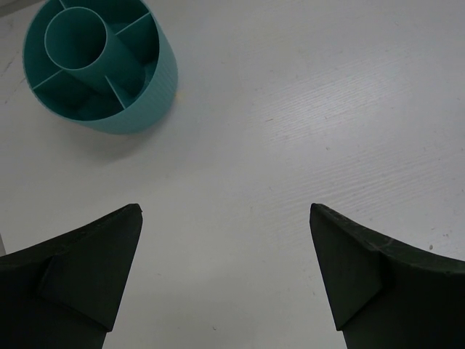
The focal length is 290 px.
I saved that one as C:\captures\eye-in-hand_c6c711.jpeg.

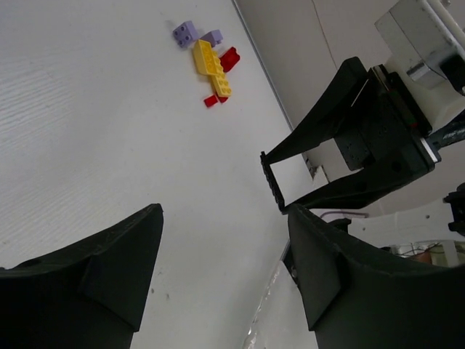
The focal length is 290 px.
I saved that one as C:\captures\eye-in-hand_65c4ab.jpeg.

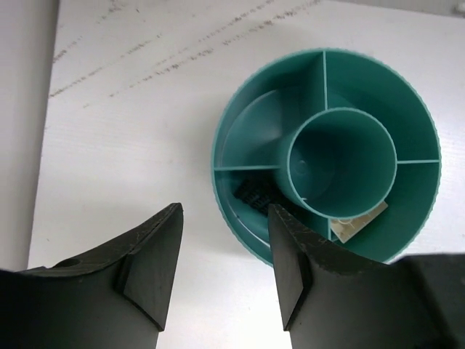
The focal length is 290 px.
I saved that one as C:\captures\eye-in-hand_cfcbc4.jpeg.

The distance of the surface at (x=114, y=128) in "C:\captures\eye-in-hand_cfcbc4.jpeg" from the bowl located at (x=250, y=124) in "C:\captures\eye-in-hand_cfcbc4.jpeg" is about 133 mm.
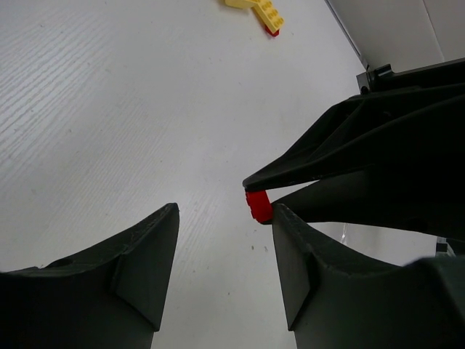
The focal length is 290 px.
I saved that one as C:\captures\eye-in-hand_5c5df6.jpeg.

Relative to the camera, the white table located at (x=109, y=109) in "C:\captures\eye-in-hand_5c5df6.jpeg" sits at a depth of 297 mm.
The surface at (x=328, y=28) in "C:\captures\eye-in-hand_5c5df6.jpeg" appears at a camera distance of 621 mm.
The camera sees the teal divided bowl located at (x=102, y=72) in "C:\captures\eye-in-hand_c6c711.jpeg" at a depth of 280 mm.
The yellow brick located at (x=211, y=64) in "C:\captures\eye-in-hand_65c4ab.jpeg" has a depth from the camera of 519 mm.
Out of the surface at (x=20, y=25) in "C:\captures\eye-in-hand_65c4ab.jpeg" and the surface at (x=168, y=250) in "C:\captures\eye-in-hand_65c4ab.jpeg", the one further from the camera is the surface at (x=168, y=250) in "C:\captures\eye-in-hand_65c4ab.jpeg".
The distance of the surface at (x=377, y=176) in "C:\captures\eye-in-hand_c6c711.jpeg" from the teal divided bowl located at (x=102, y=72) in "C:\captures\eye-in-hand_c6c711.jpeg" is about 334 mm.
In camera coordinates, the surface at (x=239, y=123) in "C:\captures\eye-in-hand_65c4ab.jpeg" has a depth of 596 mm.
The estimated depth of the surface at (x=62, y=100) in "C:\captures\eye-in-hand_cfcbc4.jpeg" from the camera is 272 mm.
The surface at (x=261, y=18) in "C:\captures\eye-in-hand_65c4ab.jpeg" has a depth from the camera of 724 mm.
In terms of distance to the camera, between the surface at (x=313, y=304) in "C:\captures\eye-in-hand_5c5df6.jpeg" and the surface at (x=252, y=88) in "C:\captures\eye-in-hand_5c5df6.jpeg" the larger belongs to the surface at (x=252, y=88) in "C:\captures\eye-in-hand_5c5df6.jpeg".
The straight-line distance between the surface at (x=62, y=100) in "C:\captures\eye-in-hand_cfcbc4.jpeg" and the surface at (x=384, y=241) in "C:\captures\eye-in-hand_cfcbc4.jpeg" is 307 mm.
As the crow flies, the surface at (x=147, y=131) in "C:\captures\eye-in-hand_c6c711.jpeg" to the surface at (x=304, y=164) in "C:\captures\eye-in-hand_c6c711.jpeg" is 210 mm.
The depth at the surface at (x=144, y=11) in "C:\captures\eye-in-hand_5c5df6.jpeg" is 337 mm.
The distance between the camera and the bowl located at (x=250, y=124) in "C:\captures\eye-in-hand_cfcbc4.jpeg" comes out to 242 mm.
